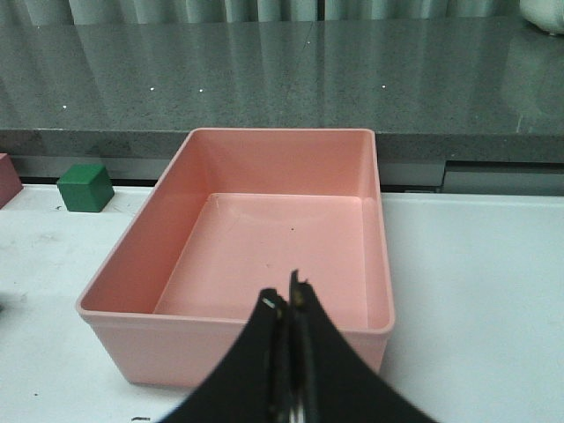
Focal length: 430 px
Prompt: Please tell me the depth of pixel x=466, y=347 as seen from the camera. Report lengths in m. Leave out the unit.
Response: 0.401

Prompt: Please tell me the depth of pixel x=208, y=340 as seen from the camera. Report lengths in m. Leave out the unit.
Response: 0.327

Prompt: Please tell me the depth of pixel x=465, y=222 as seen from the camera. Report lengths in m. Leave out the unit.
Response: 0.549

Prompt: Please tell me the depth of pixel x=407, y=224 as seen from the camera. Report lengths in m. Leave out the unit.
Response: 0.552

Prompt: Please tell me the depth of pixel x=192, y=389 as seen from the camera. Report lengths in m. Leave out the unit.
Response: 0.381

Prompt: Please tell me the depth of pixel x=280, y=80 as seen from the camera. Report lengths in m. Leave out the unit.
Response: 0.744

